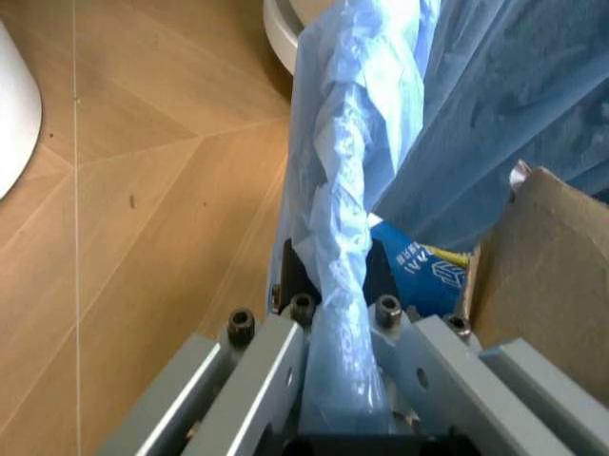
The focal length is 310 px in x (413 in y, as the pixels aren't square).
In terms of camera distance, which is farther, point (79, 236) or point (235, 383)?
point (79, 236)

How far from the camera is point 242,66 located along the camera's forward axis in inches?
24.45

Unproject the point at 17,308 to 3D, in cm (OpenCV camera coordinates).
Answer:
(-38.2, 8.0, 40.7)

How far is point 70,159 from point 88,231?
4.45 inches

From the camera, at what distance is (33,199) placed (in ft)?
1.52

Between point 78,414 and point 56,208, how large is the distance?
0.23 metres

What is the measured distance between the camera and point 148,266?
44.8 cm

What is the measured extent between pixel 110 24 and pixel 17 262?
15.68 inches

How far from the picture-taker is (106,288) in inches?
16.86

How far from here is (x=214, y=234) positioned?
480mm

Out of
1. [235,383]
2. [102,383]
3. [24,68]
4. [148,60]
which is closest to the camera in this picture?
[235,383]

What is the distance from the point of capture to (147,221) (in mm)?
472

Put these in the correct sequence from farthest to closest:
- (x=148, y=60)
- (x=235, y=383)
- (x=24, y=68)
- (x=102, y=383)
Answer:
(x=148, y=60)
(x=24, y=68)
(x=102, y=383)
(x=235, y=383)

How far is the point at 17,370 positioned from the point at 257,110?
0.45 meters

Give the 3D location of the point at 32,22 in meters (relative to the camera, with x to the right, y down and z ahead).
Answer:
(-0.527, -0.301, 0.596)

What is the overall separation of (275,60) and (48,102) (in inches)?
16.27

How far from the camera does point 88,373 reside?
0.39m

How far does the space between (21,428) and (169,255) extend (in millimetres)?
225

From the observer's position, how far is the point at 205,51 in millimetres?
623

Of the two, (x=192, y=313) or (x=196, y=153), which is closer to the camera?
(x=192, y=313)

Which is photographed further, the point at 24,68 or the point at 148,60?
the point at 148,60

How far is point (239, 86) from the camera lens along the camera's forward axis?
60.0 centimetres

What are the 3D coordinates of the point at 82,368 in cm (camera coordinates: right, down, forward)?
(-28.6, 13.6, 39.4)
